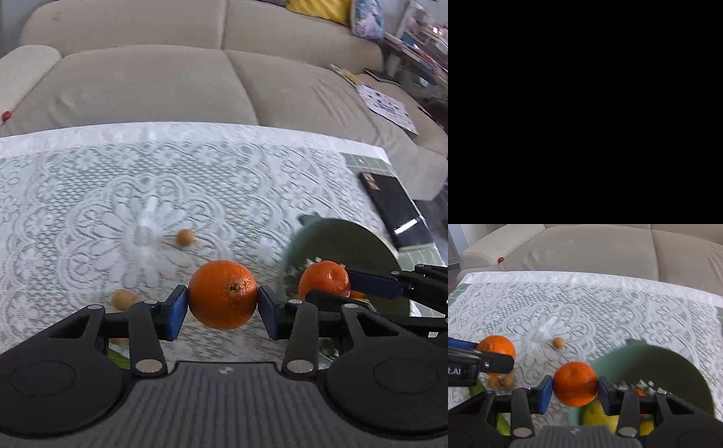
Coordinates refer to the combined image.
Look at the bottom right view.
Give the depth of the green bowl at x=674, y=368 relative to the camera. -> 0.252 meters.
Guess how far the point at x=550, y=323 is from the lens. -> 0.424 meters.
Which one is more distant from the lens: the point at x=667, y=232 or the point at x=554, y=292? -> The point at x=667, y=232.
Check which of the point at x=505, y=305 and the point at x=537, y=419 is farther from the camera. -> The point at x=505, y=305.
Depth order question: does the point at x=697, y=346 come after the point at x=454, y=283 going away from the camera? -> No.
